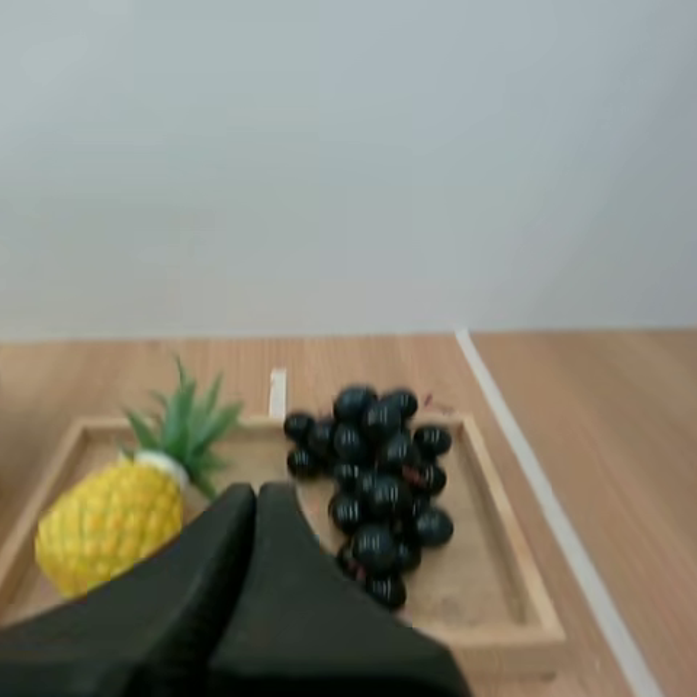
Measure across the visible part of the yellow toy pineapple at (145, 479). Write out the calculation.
Actual span ≈ 11.5 cm
Edges: (50, 579), (215, 407)
Apparent span = sqrt((215 - 50)^2 + (579 - 407)^2) = 238 px
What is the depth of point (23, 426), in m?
0.397
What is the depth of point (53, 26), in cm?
37.6
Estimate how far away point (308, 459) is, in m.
0.327
